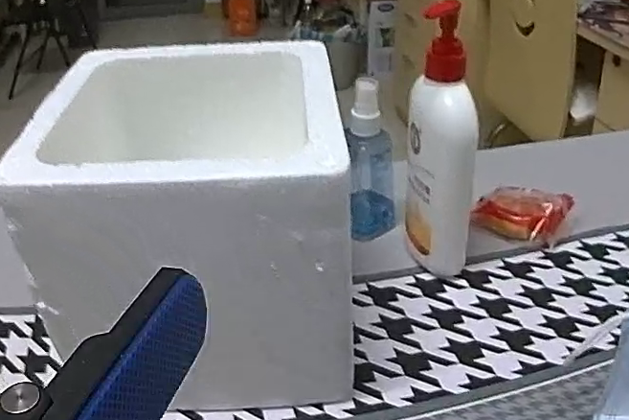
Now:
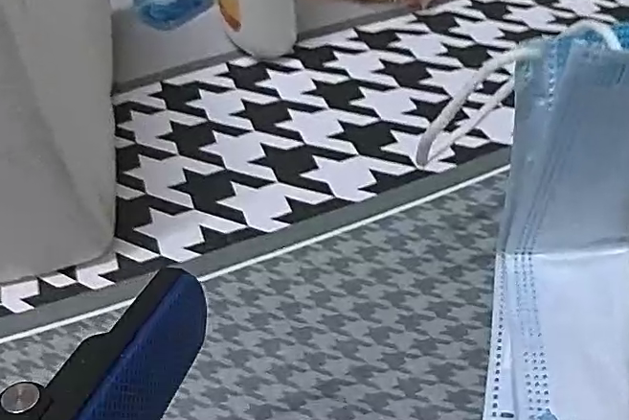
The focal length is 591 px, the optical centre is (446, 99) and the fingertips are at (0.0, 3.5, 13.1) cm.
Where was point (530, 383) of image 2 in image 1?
out of view
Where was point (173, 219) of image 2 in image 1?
[391, 380]
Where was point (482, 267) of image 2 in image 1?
out of view
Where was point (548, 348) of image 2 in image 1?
out of view
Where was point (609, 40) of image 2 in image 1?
out of view
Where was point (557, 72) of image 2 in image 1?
out of view
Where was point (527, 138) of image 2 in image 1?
[622, 356]
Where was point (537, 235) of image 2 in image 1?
[620, 406]
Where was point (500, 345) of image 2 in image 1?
out of view
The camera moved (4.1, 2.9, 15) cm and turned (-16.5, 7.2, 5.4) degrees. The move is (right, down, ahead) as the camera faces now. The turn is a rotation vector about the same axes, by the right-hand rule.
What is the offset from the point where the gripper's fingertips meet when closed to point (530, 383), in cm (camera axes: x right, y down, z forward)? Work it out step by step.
Match in image 1: out of view, so can't triangulate
Depth by eye ~ 15.0 cm
Right of the camera ~ 2.3 cm
Down from the camera ~ 7.9 cm
Offset = (right, down, depth) - fingertips = (2.3, 7.9, 15.0) - (0.0, 3.5, 13.1) = (2.3, 4.4, 1.9) cm
Between the fingers? no
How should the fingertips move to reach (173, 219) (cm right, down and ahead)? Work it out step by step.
Match in image 1: (391, 380)
Lens distortion: too large to triangulate
Depth by eye ~ 20.9 cm
Right of the camera ~ -10.6 cm
Down from the camera ~ 4.7 cm
Offset = (right, down, depth) - fingertips = (-10.6, 4.7, 20.9) - (0.0, 3.5, 13.1) = (-10.6, 1.2, 7.8) cm
Between the fingers? no
